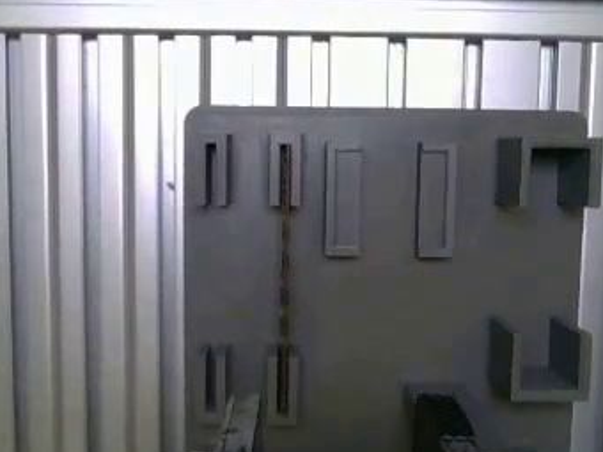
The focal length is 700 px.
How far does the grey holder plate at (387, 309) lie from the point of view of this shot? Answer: 14.4 inches
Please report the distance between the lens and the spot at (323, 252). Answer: 14.3 inches
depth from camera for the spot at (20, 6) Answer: 14.0 inches
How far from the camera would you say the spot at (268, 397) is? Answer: 13.8 inches
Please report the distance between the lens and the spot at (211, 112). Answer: 13.9 inches
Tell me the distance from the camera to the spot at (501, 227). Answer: 14.4 inches
